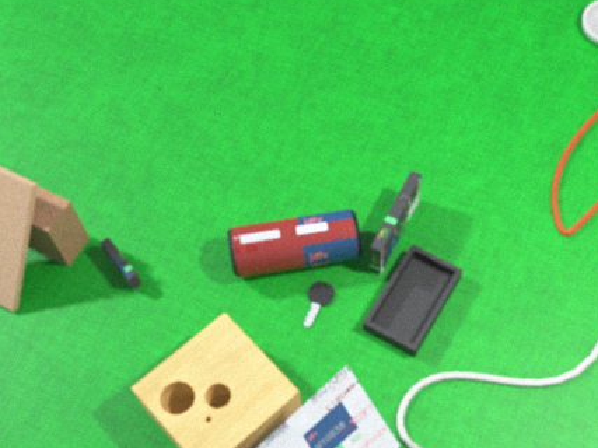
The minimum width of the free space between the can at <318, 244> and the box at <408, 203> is 1.1 cm.
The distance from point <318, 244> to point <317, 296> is 5.8 cm.
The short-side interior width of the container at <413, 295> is 5.0 cm.
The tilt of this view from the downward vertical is 29°.
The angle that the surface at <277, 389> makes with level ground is 0°.
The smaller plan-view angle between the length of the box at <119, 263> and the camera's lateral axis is 53°.
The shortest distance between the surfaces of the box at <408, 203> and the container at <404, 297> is 1.5 cm.
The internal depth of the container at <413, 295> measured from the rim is 1.5 cm.
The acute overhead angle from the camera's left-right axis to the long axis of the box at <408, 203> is 63°.
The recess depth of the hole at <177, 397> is 3.8 cm.
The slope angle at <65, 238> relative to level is 90°.
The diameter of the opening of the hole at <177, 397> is 3.3 cm.
